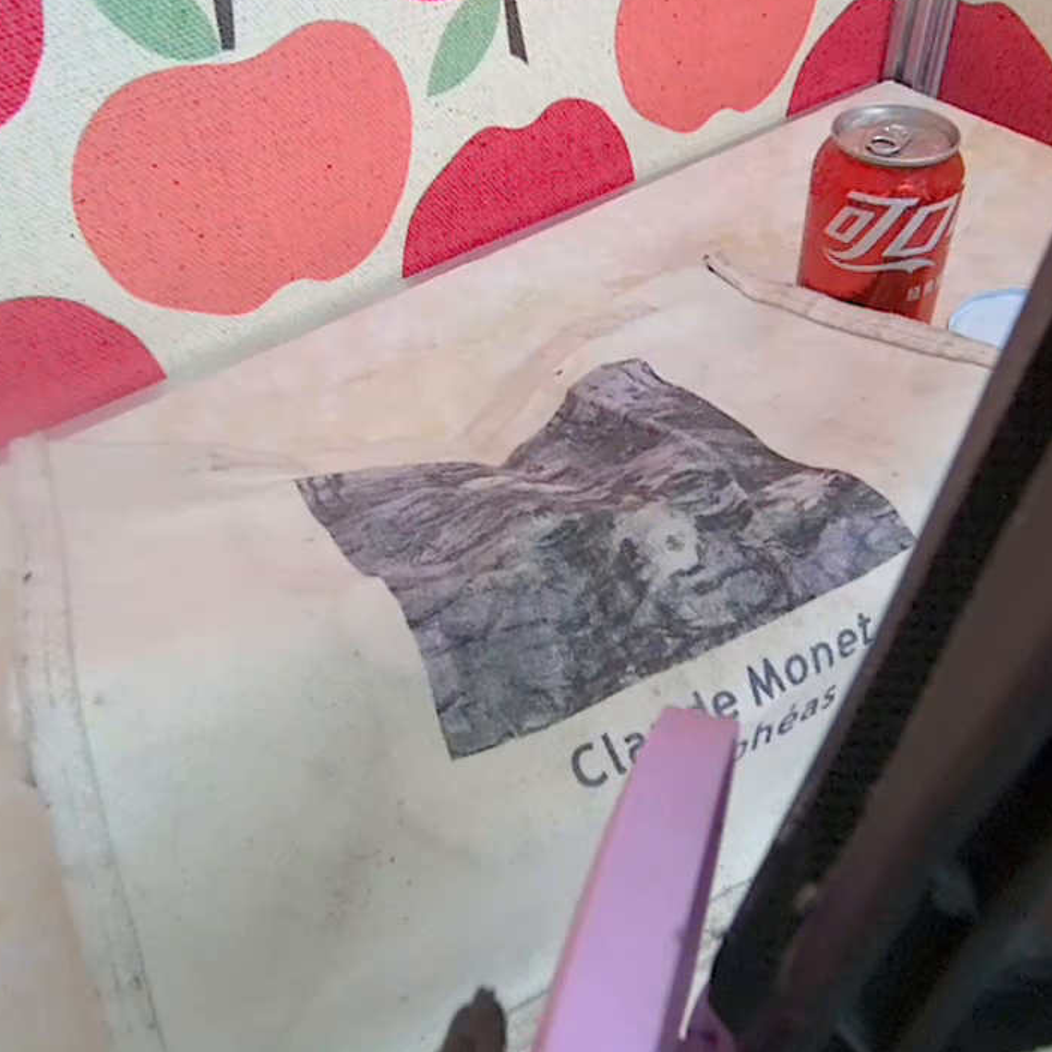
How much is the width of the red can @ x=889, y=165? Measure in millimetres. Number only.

63

